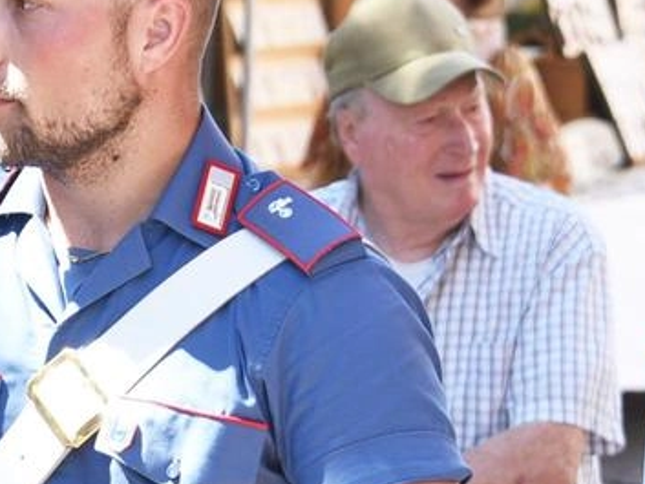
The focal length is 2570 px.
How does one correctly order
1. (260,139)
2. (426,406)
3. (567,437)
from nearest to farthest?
(426,406), (567,437), (260,139)

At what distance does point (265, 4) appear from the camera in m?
7.78

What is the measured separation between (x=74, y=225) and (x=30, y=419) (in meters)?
0.23

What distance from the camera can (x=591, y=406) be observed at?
410cm

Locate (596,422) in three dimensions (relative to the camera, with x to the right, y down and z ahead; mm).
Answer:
(440, 291, 4124)

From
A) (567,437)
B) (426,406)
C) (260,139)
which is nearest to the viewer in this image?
(426,406)

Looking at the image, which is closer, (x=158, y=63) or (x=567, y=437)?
(x=158, y=63)

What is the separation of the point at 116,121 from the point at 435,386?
42 centimetres

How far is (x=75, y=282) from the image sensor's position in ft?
8.70

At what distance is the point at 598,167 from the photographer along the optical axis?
9463 mm

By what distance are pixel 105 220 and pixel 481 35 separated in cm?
361

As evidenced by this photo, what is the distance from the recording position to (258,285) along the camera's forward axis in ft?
8.41

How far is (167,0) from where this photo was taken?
8.59ft

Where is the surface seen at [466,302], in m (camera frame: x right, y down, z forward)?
(0.24, 0.10, 4.21)

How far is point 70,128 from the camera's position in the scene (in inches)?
102

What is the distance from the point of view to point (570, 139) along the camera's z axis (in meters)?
9.31

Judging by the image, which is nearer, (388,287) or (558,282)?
(388,287)

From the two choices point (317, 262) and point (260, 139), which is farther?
point (260, 139)

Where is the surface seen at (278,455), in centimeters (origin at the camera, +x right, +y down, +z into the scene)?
(-4, 21, 252)

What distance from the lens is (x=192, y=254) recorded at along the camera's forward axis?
103 inches

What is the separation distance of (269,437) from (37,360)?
277 mm

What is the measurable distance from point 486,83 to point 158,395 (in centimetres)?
285

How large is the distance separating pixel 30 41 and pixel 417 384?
20.4 inches
